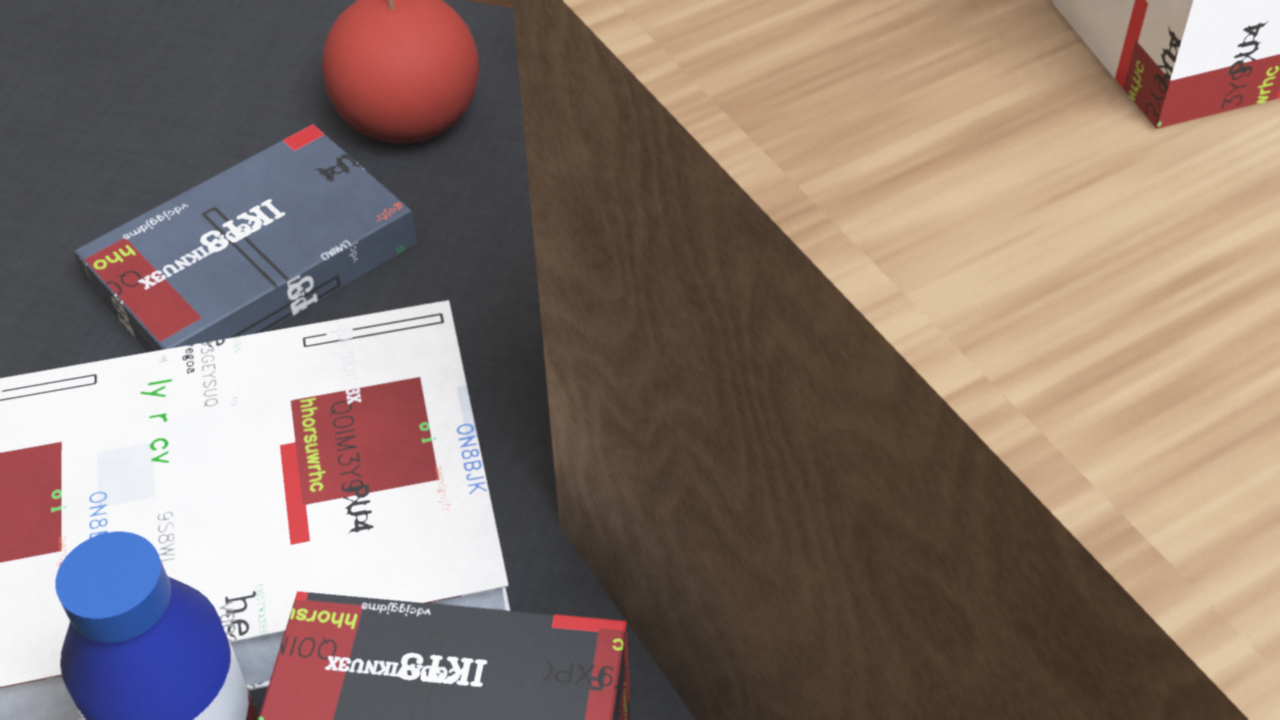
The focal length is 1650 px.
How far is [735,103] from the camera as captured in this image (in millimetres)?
395

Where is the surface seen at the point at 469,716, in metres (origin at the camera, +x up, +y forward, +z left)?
(-0.104, 0.483, 0.050)

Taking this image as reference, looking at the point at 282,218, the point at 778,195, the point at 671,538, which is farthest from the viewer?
the point at 282,218

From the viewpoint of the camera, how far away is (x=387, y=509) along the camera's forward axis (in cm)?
60.6

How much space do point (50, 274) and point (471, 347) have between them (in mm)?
197

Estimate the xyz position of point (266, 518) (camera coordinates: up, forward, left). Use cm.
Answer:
(-5.8, 60.4, 13.7)

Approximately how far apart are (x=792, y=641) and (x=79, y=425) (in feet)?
1.027

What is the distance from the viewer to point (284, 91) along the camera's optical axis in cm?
81.6

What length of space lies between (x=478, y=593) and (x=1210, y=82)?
12.44 inches

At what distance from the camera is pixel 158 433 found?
0.631m

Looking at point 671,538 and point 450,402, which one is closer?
point 671,538

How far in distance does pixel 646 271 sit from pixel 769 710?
5.94 inches

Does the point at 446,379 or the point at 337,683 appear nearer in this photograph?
the point at 337,683

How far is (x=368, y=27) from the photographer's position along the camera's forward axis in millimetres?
743

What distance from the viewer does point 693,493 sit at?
489 millimetres

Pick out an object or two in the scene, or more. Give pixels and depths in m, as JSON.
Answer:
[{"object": "bottle", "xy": [143, 638], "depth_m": 0.479}]

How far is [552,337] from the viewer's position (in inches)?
21.56

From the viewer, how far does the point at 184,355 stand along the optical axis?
25.86 inches
